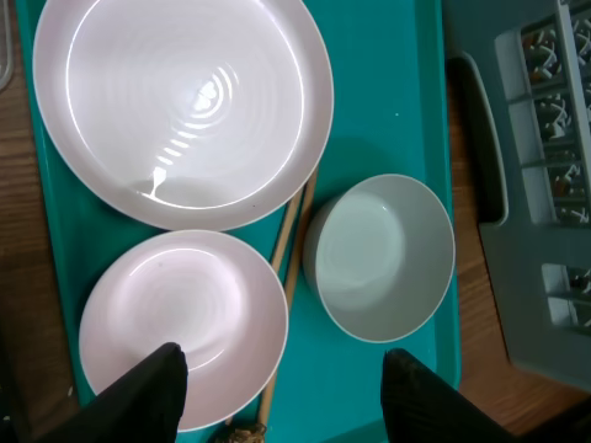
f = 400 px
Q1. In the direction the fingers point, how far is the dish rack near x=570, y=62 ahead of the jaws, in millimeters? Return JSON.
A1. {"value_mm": 216}

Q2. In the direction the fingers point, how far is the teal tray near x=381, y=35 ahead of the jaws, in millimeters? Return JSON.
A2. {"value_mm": 284}

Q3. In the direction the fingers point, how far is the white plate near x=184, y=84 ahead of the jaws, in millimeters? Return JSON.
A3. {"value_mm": 204}

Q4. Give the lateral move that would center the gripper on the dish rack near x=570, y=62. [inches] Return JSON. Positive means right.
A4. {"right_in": 8}

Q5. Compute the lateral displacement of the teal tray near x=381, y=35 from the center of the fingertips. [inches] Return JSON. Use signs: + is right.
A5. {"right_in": 3}

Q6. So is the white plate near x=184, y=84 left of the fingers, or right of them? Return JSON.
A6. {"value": "left"}

